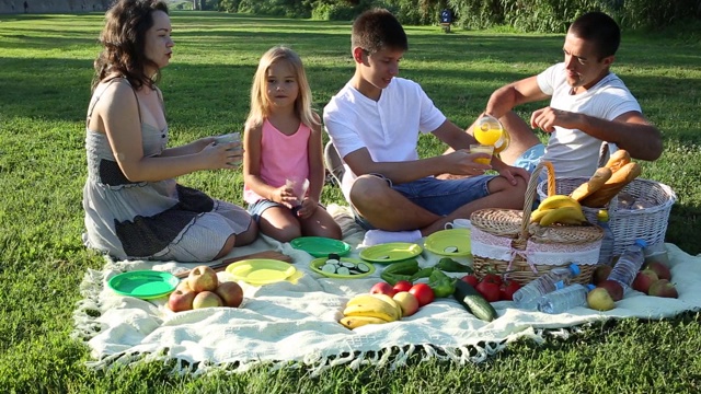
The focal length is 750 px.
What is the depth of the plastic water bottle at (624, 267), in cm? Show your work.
Edge pixels: (642, 239), (618, 283)
Actual span ≈ 25.5 cm
Span in pixels = √((642 − 618)² + (283 − 239)²) = 50 px
Distance from the camera = focal length × actual span ÷ span in pixels = 750 × 25.5 ÷ 50 = 382.5 cm
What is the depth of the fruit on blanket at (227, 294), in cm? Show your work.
Edge pixels: (215, 291), (243, 291)
Actual span ≈ 13.6 cm
Span in pixels = 243 − 215 = 28 px
Distance from the camera = focal length × actual span ÷ span in pixels = 750 × 13.6 ÷ 28 = 364.3 cm
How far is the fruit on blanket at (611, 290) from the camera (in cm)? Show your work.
Edge pixels: (603, 280), (623, 298)
Actual span ≈ 12.6 cm
Span in pixels = √((623 − 603)² + (298 − 280)²) = 27 px
Distance from the camera = focal length × actual span ÷ span in pixels = 750 × 12.6 ÷ 27 = 350.0 cm
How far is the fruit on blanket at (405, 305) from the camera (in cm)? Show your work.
Edge pixels: (400, 291), (413, 314)
Actual span ≈ 12.2 cm
Span in pixels = √((413 − 400)² + (314 − 291)²) = 26 px
Distance from the camera = focal length × actual span ÷ span in pixels = 750 × 12.2 ÷ 26 = 351.9 cm
